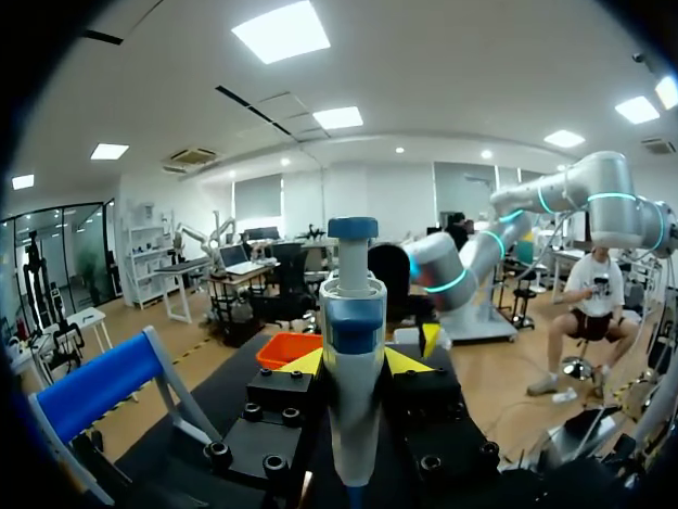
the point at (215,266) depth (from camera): 2.62m
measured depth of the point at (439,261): 0.41m
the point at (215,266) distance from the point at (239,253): 0.55m
